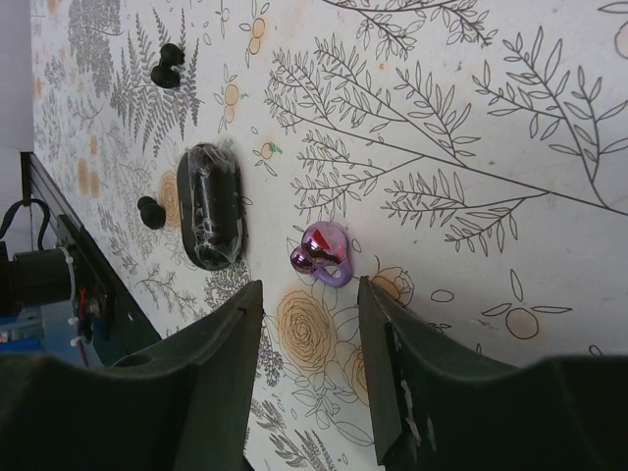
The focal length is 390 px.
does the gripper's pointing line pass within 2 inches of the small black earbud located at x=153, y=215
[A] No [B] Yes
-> A
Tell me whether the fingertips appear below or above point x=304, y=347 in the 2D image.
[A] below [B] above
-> B
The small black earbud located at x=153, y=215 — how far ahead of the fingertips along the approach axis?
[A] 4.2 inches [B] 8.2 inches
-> A
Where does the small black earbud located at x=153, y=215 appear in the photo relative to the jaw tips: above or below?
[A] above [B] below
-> A
